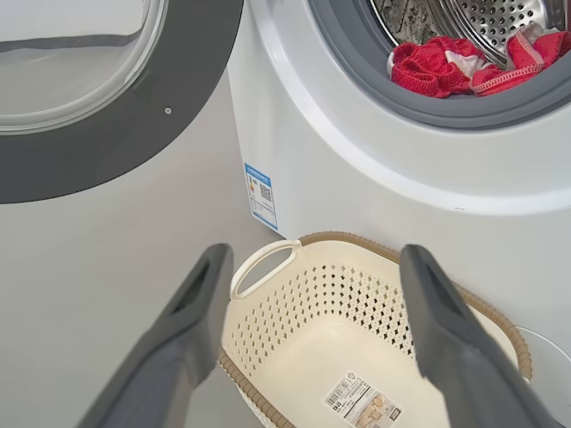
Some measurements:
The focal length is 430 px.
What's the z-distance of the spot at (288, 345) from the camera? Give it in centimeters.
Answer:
About 55.5 centimeters
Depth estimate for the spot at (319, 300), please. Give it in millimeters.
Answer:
About 572 millimeters
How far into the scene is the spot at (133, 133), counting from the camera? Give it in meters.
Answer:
About 0.448 meters
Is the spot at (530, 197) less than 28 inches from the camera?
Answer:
Yes
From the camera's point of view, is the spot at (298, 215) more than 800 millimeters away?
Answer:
No
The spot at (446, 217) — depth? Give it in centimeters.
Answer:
About 41.7 centimeters
